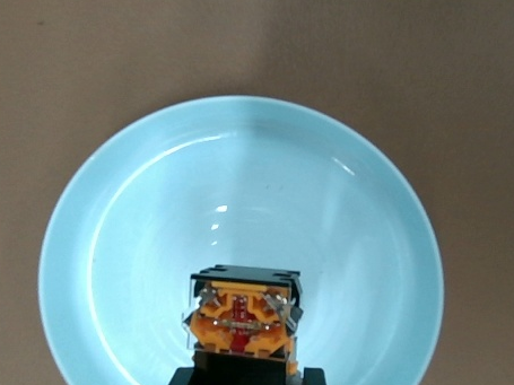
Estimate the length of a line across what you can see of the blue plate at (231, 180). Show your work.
Actual span ≈ 18.0 cm
Edge pixels: (41, 259), (440, 262)
Span in the image = √((440 − 41)² + (262 − 259)²) = 399 px
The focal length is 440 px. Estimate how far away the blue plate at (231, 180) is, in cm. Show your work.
Depth = focal length × actual span / span in the image = 440 × 18.0 / 399 = 19.8 cm
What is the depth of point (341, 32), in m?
0.20
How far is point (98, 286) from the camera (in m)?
0.21
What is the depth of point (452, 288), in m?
0.22
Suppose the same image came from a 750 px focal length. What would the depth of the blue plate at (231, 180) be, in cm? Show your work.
Depth = focal length × actual span / span in the image = 750 × 18.0 / 399 = 33.8 cm
